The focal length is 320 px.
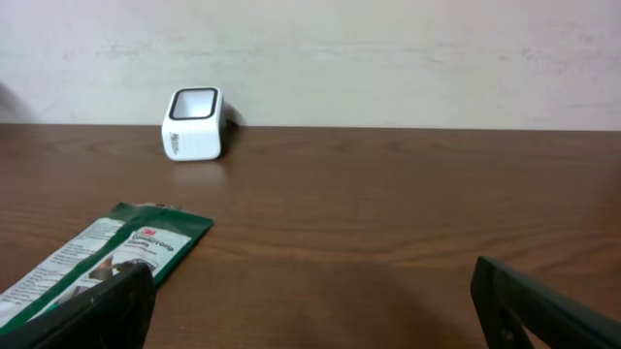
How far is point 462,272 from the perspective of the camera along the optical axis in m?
0.300

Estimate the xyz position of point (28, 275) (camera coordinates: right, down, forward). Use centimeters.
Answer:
(-25.9, 9.5, 28.9)

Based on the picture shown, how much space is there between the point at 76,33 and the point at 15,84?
190 millimetres

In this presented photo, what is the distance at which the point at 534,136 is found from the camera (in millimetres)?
567

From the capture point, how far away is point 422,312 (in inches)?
10.40

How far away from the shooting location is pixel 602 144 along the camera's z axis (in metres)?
0.533

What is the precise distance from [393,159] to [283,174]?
0.176 m

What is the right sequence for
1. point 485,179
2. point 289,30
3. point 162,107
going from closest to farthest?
1. point 485,179
2. point 289,30
3. point 162,107

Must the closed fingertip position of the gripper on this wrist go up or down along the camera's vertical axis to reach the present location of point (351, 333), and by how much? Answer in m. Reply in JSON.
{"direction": "down", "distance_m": 0.093}

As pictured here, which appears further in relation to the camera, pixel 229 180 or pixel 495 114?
pixel 495 114

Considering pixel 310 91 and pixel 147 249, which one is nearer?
pixel 147 249

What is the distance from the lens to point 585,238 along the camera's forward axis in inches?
13.30

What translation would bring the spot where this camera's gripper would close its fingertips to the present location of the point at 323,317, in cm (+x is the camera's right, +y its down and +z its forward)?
(1.4, 8.6, 16.7)

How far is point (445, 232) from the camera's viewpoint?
0.350 m

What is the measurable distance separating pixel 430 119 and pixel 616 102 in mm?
315

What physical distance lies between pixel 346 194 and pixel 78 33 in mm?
554

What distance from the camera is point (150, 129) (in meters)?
0.612

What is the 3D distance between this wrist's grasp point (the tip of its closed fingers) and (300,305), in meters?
0.194

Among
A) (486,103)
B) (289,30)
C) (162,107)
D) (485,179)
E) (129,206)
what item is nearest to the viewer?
(129,206)

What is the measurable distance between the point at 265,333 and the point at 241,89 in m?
0.446

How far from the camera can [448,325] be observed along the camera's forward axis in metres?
0.254

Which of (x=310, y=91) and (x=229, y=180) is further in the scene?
(x=310, y=91)

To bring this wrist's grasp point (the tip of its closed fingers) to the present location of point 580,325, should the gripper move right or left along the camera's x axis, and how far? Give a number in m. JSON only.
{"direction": "right", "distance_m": 0.051}

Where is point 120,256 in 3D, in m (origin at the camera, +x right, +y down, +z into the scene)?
(-0.178, 0.079, 0.297)

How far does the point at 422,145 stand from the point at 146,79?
1.702 ft

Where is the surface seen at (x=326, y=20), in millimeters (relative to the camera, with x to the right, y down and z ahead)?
(31, -249, 511)

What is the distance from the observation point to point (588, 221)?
36.3 centimetres
